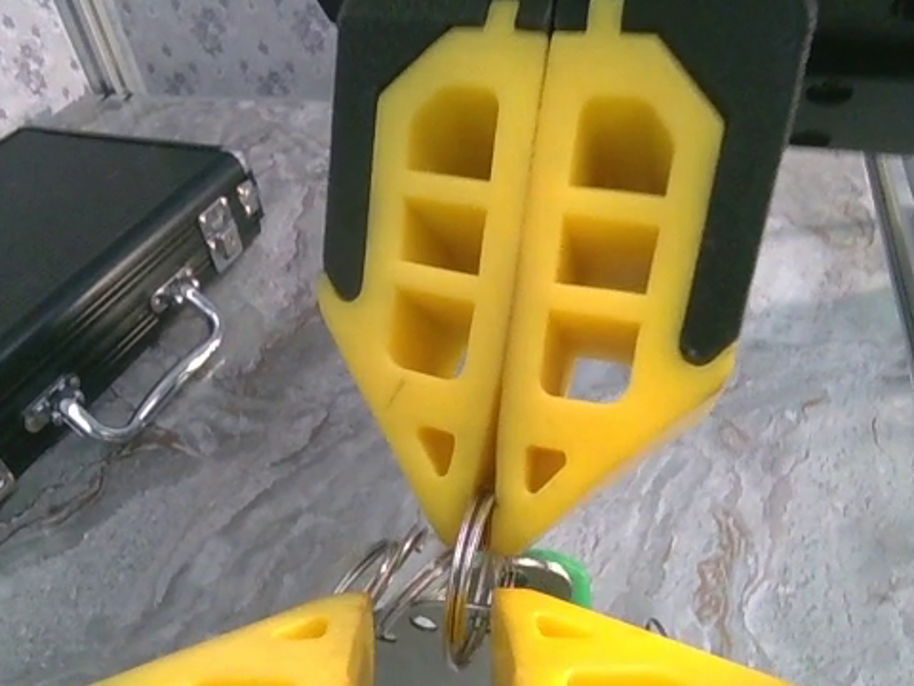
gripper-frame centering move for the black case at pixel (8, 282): 21.6 centimeters to the left, then 6.2 centimeters down
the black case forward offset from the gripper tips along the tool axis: 29.1 centimeters
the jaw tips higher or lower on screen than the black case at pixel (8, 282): lower
